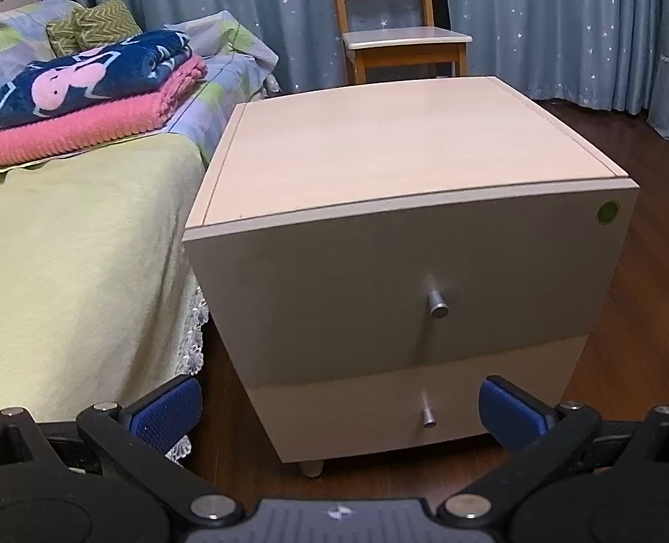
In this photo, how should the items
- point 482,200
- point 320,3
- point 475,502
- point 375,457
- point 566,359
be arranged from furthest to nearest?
point 320,3, point 375,457, point 566,359, point 482,200, point 475,502

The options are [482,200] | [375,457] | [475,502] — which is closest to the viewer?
[475,502]

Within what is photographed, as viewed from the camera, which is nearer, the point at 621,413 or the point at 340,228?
the point at 340,228

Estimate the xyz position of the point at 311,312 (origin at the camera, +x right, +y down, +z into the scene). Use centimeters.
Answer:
(-1.9, 3.3, 35.5)

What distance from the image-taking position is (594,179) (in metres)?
0.300

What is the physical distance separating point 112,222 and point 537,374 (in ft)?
1.771

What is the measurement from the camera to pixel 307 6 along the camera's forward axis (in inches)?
59.45

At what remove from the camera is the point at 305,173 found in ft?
1.167

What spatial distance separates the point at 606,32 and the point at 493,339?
1834mm

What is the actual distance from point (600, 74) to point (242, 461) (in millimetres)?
2022

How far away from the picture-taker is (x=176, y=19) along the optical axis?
1.431 m

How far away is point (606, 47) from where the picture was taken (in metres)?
1.449

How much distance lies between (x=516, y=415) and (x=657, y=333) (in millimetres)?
868

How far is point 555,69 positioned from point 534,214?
179.3 cm

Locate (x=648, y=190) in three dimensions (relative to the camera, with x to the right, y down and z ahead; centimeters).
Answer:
(102.5, -26.8, 112.7)

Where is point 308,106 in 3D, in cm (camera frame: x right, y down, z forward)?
(-3.3, -20.3, 50.6)

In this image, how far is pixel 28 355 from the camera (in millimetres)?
327

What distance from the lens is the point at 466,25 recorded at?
1.530 metres

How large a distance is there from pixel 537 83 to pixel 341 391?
182.4 cm

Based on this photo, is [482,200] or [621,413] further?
[621,413]

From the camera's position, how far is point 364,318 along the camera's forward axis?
1.198 feet

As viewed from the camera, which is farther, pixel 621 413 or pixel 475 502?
pixel 621 413

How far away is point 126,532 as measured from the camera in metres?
0.048
